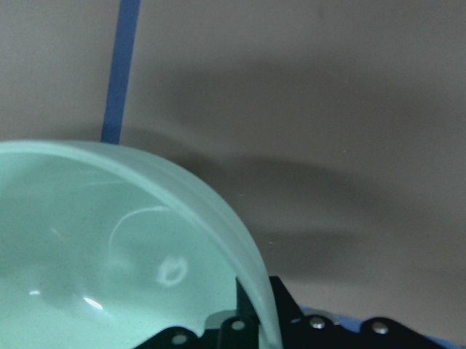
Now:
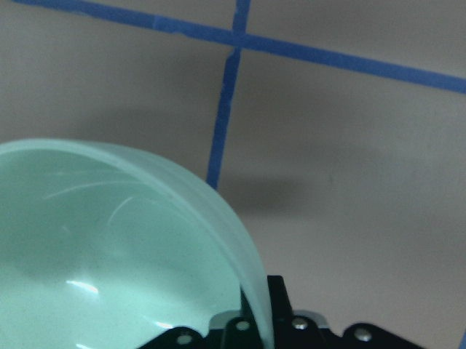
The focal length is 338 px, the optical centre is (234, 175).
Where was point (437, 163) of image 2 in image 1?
out of view
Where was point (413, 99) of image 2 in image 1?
out of view
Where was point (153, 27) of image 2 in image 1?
out of view
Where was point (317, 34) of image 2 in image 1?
out of view
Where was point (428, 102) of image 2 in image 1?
out of view
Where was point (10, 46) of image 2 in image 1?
out of view
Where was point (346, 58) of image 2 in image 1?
out of view
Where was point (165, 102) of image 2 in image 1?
out of view
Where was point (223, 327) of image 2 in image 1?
on the gripper
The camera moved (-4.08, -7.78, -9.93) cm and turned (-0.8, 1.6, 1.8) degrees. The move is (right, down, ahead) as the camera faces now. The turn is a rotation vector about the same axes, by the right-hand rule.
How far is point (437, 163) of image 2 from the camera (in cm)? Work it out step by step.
In image 1: out of view, so can't triangulate
Depth ~ 24.8 cm
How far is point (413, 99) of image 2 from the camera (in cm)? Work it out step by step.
In image 1: out of view, so can't triangulate
Depth ~ 24.0 cm
